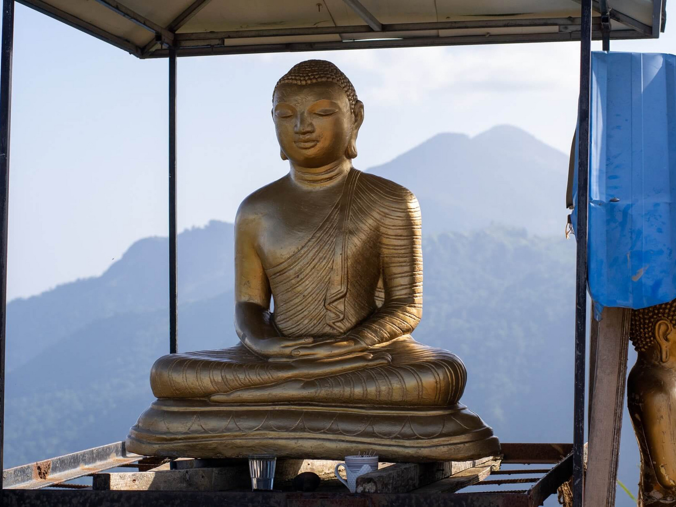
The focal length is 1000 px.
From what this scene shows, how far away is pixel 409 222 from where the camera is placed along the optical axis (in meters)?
5.27

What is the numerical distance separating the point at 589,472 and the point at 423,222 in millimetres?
39606

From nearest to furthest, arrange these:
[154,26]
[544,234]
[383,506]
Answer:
[383,506] → [154,26] → [544,234]

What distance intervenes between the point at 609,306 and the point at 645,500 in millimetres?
1207

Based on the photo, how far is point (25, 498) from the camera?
12.8 feet

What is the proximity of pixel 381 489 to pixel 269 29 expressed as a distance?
3049 mm

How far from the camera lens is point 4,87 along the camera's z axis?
13.5 ft

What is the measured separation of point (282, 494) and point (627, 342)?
149 centimetres

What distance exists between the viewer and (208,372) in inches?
186

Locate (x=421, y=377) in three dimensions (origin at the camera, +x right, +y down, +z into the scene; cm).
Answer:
(38, 56, 456)

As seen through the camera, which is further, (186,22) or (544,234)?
(544,234)

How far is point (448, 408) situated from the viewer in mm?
4610

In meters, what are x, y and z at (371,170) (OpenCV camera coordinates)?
(1.14, -2.85, 34.42)

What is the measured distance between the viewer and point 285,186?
17.9 ft

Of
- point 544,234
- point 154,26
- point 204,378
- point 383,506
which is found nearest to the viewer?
point 383,506

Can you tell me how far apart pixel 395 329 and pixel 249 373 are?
781 millimetres

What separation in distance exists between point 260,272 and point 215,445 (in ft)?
3.68

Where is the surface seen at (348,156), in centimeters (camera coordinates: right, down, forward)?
(6, -53, 551)

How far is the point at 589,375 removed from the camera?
4695 mm

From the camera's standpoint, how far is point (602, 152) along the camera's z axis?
384 centimetres

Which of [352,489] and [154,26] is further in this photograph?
[154,26]

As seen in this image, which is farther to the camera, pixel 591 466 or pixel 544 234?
pixel 544 234

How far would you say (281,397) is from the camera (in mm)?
4611
